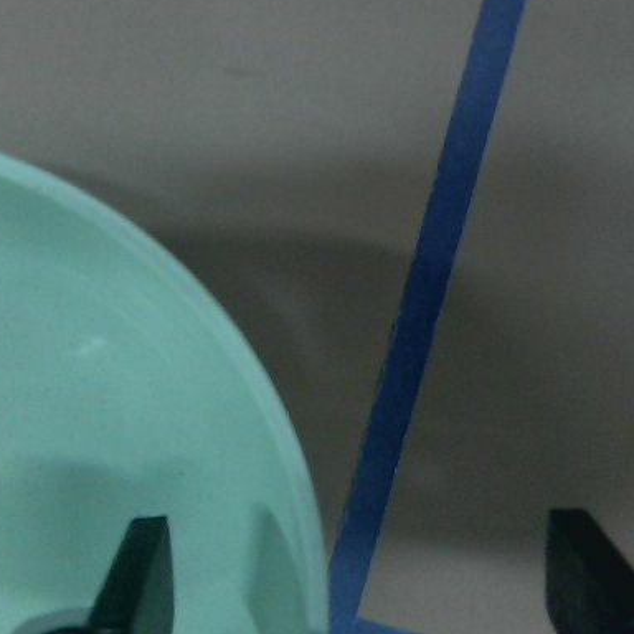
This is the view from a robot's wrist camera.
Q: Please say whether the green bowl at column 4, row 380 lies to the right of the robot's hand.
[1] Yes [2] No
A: 2
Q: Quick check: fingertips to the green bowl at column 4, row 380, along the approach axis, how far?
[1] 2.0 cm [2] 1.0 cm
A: 1
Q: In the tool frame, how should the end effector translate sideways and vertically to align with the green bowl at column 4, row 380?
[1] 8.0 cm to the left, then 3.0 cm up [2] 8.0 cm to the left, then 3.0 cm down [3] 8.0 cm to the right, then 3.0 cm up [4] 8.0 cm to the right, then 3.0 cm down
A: 1
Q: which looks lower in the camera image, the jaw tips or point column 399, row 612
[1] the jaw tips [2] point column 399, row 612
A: 2
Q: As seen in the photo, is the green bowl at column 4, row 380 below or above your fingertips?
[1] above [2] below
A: 1
